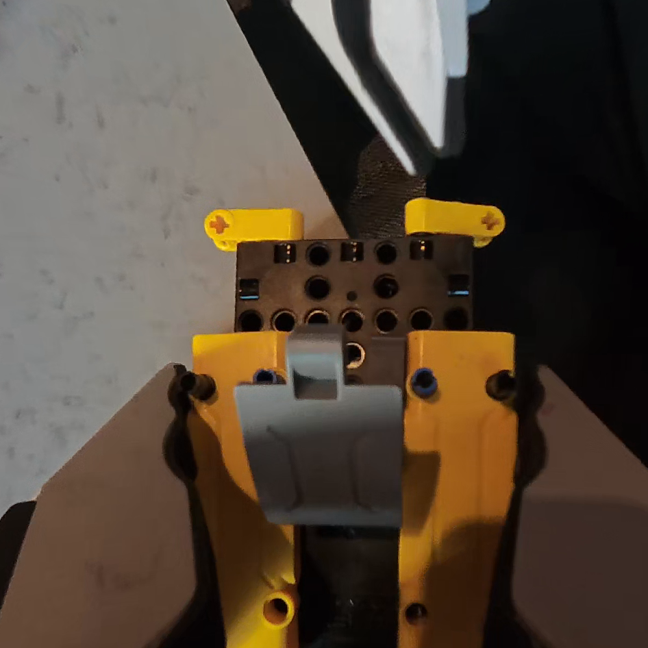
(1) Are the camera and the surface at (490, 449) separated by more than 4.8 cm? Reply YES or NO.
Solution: YES
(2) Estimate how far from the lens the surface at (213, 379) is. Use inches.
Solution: approximately 4.8 in
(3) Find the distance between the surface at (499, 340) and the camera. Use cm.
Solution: approximately 11.6 cm
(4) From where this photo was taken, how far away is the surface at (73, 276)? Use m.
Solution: approximately 0.173 m
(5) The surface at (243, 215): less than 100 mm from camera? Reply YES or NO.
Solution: NO
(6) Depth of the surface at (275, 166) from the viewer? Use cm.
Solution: approximately 17.1 cm
